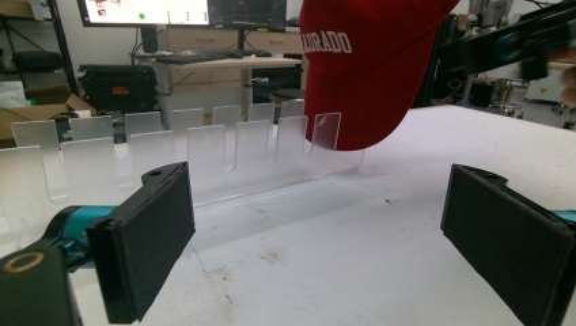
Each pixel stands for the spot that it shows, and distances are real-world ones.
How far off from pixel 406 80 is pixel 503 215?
8.68 inches

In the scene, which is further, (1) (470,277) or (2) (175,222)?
(1) (470,277)

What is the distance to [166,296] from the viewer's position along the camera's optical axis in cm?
16.3

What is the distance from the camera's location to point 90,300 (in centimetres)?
15.8

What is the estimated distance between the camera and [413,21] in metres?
0.241

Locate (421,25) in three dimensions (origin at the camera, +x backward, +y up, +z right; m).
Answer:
(-0.242, 0.114, 0.111)

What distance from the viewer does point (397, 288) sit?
0.573 ft

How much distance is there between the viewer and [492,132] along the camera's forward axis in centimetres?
48.8

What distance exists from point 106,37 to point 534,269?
11.221 feet

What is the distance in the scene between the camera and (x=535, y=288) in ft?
0.203

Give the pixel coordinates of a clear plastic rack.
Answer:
(204,155)

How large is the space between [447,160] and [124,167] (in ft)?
1.147

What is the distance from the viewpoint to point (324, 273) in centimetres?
18.4

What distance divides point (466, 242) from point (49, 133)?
279 millimetres

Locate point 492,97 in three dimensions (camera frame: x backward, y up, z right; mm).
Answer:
(-3453, 778, 2414)

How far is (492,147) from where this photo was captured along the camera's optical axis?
420mm

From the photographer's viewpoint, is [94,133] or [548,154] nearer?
[94,133]

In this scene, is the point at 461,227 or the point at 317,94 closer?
the point at 461,227
